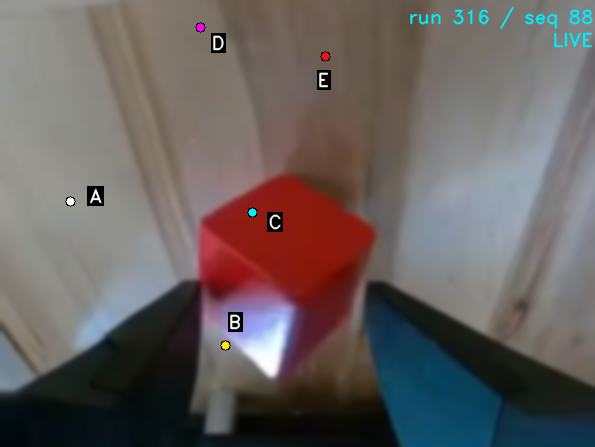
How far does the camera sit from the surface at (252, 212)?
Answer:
Approximately 10.2 centimeters
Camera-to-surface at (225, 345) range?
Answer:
Approximately 16.7 centimeters
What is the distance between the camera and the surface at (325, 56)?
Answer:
Approximately 9.6 centimeters
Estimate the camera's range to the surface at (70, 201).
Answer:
Approximately 12.1 centimeters
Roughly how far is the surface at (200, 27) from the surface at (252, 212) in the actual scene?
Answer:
Approximately 4.0 centimeters
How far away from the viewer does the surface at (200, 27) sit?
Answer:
Approximately 9.2 centimeters
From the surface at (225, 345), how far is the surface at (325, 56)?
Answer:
Approximately 11.2 centimeters
